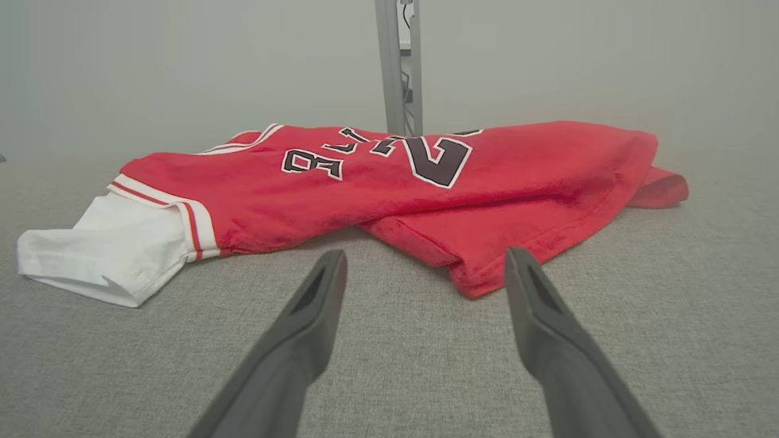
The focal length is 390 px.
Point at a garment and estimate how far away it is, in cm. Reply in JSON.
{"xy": [463, 194], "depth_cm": 27.3}
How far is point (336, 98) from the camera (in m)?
0.746
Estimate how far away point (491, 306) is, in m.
0.222
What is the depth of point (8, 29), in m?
0.725
